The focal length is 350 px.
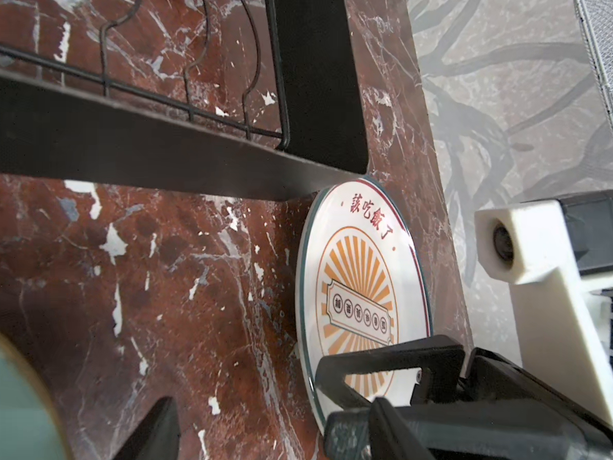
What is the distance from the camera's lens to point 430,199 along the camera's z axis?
49.7 centimetres

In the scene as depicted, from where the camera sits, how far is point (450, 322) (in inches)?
18.41

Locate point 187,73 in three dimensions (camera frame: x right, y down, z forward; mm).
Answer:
(-64, -78, 176)

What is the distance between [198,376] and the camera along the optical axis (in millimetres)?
154

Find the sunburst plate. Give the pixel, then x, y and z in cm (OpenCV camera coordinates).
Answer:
(364, 289), at (4.4, 4.4, 28.3)

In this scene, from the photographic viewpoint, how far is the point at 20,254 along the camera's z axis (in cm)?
10.6

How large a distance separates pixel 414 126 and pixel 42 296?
0.489 metres

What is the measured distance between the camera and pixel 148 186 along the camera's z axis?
0.458 feet

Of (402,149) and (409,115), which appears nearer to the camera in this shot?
(402,149)

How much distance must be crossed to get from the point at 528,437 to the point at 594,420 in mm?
41

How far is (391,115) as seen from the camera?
0.432 metres

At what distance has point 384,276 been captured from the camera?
31.7 cm

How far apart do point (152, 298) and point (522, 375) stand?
16.8cm

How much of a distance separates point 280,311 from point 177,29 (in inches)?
6.21

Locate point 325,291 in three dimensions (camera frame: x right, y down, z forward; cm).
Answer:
(1.2, 3.9, 24.0)

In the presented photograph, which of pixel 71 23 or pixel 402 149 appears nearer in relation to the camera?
pixel 71 23

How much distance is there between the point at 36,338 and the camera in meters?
0.106

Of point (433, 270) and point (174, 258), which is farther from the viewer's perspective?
point (433, 270)
